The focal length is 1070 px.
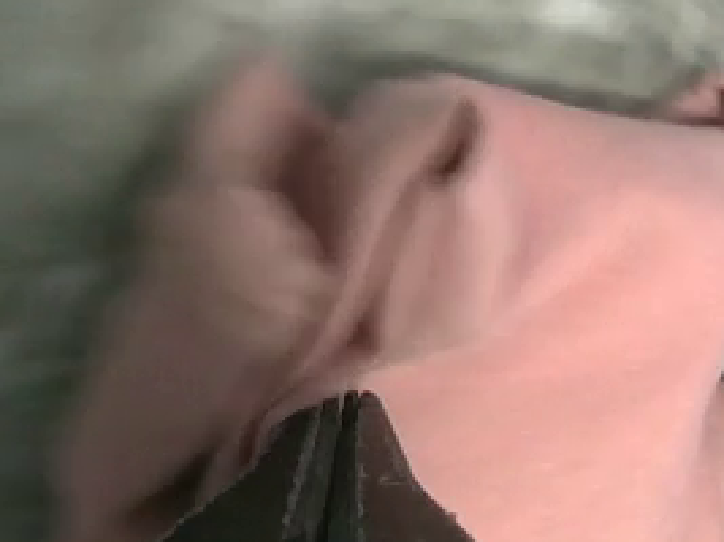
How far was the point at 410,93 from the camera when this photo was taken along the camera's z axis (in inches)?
5.68

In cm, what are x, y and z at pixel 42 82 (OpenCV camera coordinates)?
(-3.3, -2.0, 11.2)

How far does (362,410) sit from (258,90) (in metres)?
0.042

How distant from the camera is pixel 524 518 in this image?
7.51 inches

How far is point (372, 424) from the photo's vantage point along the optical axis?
0.420ft

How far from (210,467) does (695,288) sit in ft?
0.326

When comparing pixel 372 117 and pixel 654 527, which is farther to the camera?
pixel 654 527

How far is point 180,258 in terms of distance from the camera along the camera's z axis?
0.130 metres

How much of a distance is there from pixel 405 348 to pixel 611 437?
67 millimetres

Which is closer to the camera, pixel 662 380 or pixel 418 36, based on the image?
pixel 418 36

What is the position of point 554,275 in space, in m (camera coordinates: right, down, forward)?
(0.030, 0.001, 0.165)

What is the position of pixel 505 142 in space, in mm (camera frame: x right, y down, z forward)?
(20, -18, 151)

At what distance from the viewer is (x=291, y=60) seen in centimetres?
13.6

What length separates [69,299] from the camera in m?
0.126

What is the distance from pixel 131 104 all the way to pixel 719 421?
19.1cm

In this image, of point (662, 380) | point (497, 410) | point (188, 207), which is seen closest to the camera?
point (188, 207)

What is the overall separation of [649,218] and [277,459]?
0.091 meters

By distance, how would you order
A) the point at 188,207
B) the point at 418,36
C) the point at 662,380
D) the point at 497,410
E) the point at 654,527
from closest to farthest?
the point at 188,207, the point at 418,36, the point at 497,410, the point at 662,380, the point at 654,527

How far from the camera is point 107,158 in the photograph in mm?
122

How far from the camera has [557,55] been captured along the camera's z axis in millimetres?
181

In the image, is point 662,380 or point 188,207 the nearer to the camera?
point 188,207

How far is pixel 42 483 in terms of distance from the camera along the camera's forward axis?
134 millimetres

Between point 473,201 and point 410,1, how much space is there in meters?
0.030
